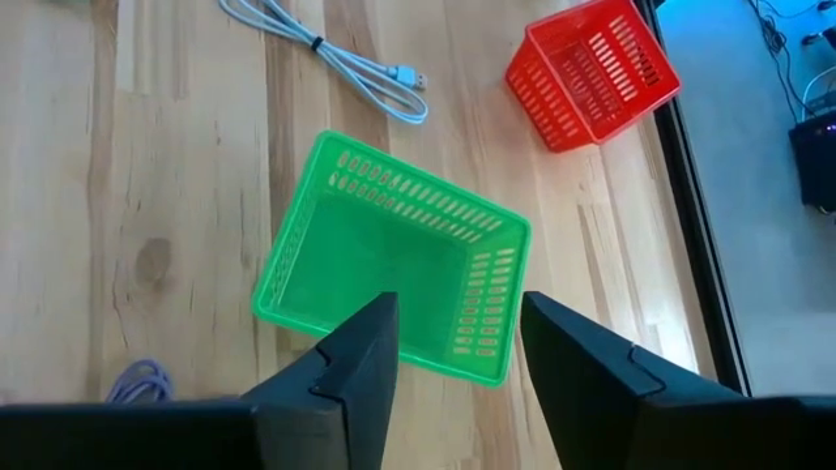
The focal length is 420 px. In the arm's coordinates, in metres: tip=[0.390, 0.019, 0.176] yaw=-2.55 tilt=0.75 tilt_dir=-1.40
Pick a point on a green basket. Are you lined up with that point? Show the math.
Green basket: pixel (391, 255)
Going straight down, the gripper lands at: (338, 345)
Offset right in the picture ≈ 0.032 m
Offset up in the picture ≈ 0.063 m
Picture right, in the arm's axes = (cos(yaw), sin(yaw)) = (cos(-2.55), sin(-2.55)) = (-0.830, -0.558)
Picture up, in the arm's axes = (-sin(yaw), cos(yaw)) = (0.558, -0.830)
Move = offset right × picture right + offset up × picture up = 0.032 × (-0.830, -0.558) + 0.063 × (0.558, -0.830) = (0.009, -0.070) m
Target = tip + move = (0.390, 0.019) + (0.009, -0.070) = (0.399, -0.051) m
Distance to move = √(0.009² + (-0.070)²) = 0.071 m
Lined up (within 0.02 m)? 0.071 ≥ 0.02, so no
